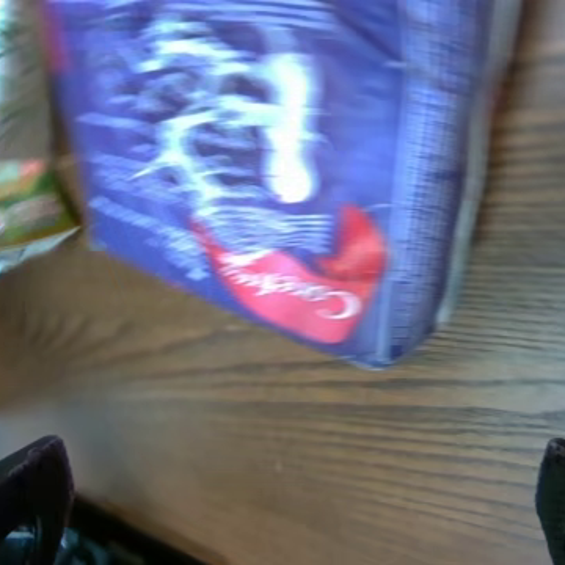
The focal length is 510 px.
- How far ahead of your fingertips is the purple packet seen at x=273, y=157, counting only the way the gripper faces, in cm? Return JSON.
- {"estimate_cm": 4.2}
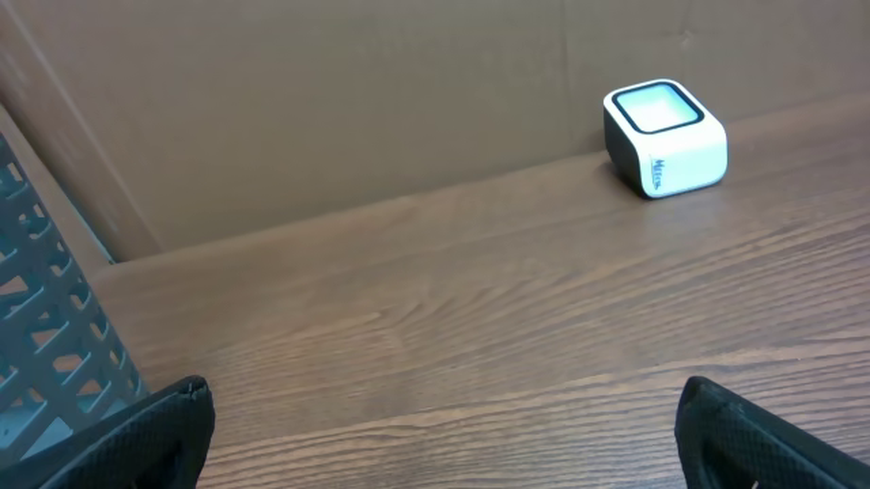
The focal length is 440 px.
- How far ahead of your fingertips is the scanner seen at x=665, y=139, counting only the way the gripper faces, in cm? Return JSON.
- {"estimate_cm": 37.3}
